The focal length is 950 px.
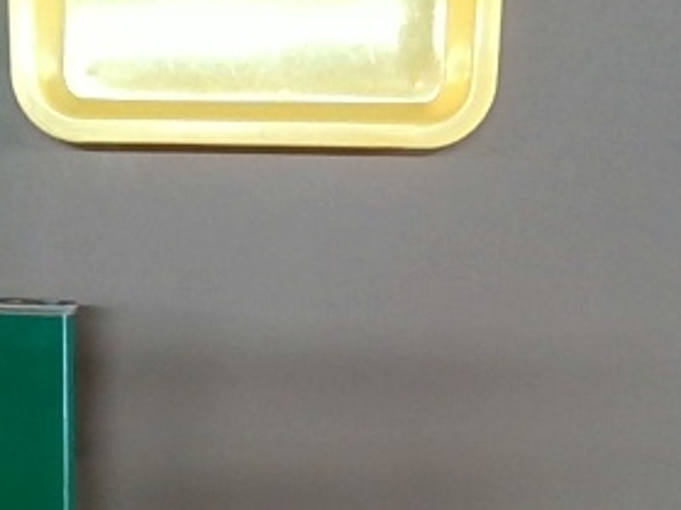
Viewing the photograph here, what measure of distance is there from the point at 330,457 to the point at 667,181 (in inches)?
10.09

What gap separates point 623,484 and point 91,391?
333mm

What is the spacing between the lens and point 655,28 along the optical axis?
568 mm

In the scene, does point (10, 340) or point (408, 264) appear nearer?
point (10, 340)

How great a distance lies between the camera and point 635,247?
0.578 m

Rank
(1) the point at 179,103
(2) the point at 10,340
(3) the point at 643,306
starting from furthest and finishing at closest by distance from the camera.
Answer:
(3) the point at 643,306
(1) the point at 179,103
(2) the point at 10,340

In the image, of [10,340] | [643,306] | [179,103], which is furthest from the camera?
[643,306]

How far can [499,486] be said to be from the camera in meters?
0.583

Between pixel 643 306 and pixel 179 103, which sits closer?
pixel 179 103

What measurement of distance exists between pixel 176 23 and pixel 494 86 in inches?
7.13

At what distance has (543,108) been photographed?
565 mm

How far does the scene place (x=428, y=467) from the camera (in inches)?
22.73

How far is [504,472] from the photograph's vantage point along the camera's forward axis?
0.582 metres

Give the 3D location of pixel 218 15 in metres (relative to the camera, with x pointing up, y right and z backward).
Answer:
(0.134, -0.070, -0.546)

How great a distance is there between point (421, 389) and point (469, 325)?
0.048 meters

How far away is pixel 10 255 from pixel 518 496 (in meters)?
0.341

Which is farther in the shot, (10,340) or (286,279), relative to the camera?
(286,279)

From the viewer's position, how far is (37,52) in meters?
0.525

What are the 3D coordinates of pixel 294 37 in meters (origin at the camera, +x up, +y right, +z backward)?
(0.122, -0.027, -0.551)

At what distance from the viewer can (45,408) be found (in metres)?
0.489

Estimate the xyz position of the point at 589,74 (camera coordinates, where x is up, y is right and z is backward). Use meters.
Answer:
(0.101, 0.140, -0.566)

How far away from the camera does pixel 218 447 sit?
0.564m

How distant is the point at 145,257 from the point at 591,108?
0.272 meters
